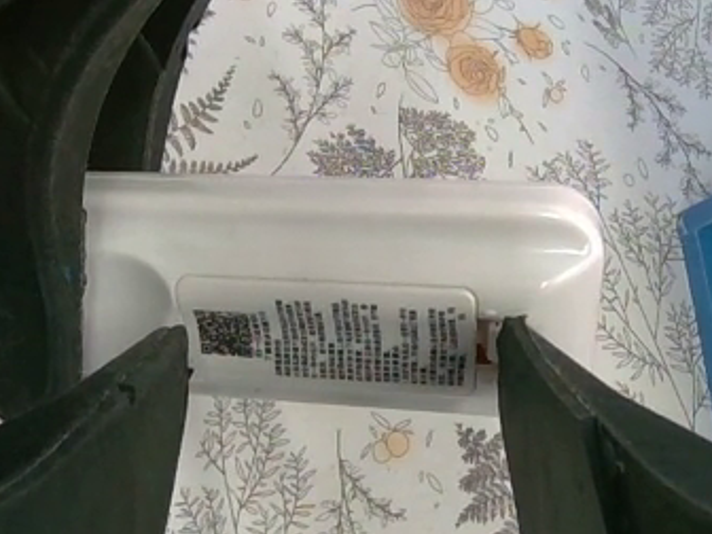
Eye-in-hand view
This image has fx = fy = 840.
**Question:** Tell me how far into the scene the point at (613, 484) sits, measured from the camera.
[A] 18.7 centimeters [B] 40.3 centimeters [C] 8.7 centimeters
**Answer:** C

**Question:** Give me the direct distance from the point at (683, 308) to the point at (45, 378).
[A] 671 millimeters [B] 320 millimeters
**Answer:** B

